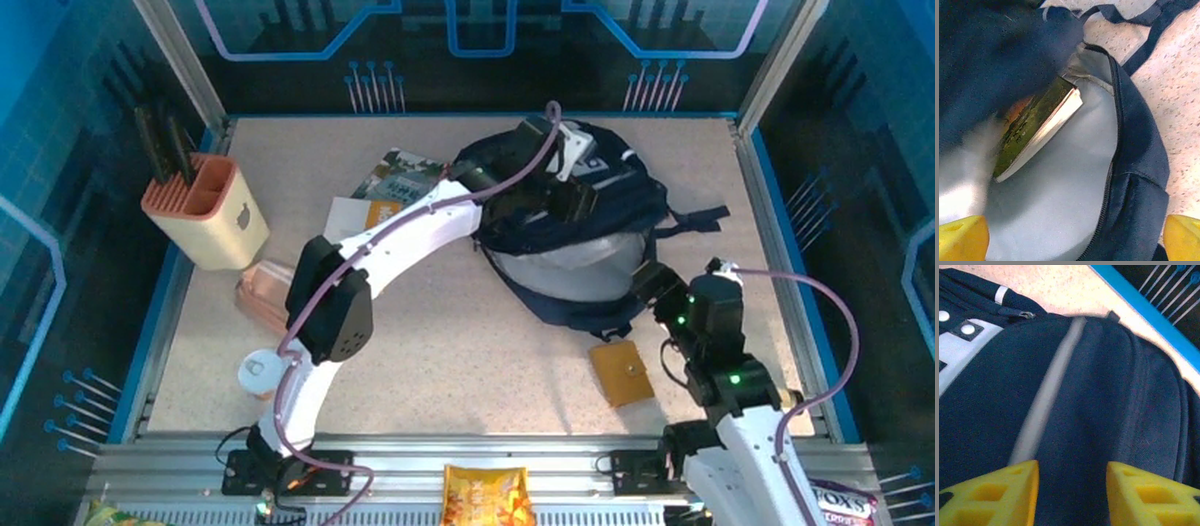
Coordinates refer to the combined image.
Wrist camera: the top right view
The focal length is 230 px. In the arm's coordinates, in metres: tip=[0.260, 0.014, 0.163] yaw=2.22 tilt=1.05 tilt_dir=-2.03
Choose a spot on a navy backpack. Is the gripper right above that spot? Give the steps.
Navy backpack: pixel (1137, 174)
Where the gripper would land: (1184, 237)
Error right in the image ≈ -0.006 m
Error up in the image ≈ 0.041 m
Image right, in the arm's axes = (cos(yaw), sin(yaw)) = (cos(2.22), sin(2.22)) = (-0.605, 0.797)
Image up, in the arm's axes = (-sin(yaw), cos(yaw)) = (-0.797, -0.605)
Move = error right × image right + error up × image up = -0.006 × (-0.605, 0.797) + 0.041 × (-0.797, -0.605) = (-0.029, -0.030) m
New position = tip + move = (0.260, 0.014) + (-0.029, -0.030) = (0.231, -0.016) m
Distance to move = √((-0.029)² + (-0.030)²) = 0.042 m
Lined up (within 0.02 m)? 0.042 ≥ 0.02, so no
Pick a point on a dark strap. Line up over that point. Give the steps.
Dark strap: pixel (1152, 34)
Where the gripper would land: (1184, 237)
Error right in the image ≈ 0.010 m (measured in the arm's xy plane; from this camera angle, the point appears left of the landing spot)
Error up in the image ≈ 0.233 m
Image right, in the arm's axes = (cos(yaw), sin(yaw)) = (cos(2.22), sin(2.22)) = (-0.605, 0.797)
Image up, in the arm's axes = (-sin(yaw), cos(yaw)) = (-0.797, -0.605)
Move = error right × image right + error up × image up = 0.010 × (-0.605, 0.797) + 0.233 × (-0.797, -0.605) = (-0.192, -0.133) m
New position = tip + move = (0.260, 0.014) + (-0.192, -0.133) = (0.068, -0.119) m
Distance to move = √((-0.192)² + (-0.133)²) = 0.234 m
Lined up before the move (within 0.02 m)? 0.234 ≥ 0.02, so no
